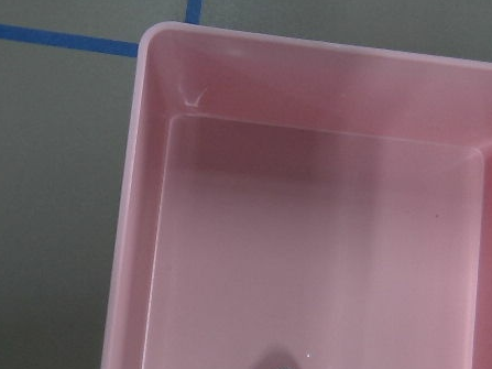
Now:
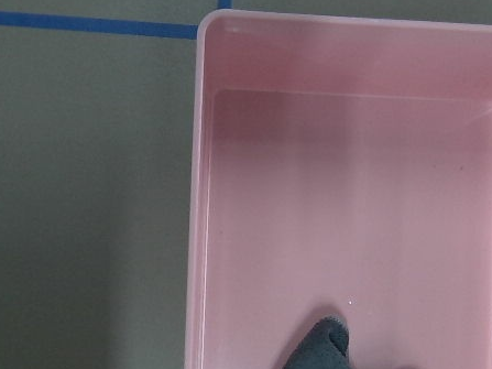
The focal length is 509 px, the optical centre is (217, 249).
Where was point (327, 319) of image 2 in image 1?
out of view
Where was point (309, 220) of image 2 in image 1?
[268, 261]
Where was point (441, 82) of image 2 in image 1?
[417, 121]
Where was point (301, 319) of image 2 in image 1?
out of view
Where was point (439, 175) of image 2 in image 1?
[412, 222]
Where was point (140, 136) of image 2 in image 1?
[90, 157]
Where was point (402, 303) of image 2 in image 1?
[365, 360]
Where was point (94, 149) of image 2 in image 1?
[39, 168]
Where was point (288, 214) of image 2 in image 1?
[246, 253]
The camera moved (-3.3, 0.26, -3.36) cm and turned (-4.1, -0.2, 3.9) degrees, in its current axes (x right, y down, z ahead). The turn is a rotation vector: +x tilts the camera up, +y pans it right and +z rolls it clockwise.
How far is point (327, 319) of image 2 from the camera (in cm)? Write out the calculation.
Match in image 1: out of view, so can't triangulate
Depth by eye ≈ 36.6 cm
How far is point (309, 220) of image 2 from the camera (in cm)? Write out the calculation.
Match in image 1: (268, 261)
Lens distortion: small
With the camera's turn undone = (268, 261) rotated by (4.1, 0.2, -3.9) degrees = (269, 221)
Shift in x = 269 − 309 = -40 px
Pixels from centre = 269 − 217 = 52 px
Depth = (focal length × move right − pixels from centre × move ahead) / shift = (509 × (-3.3) − 52 × (-3.36)) / (-40) = (-1679.7 − (-174.72)) / (-40) = -1504.98 / (-40) = 37.6 cm
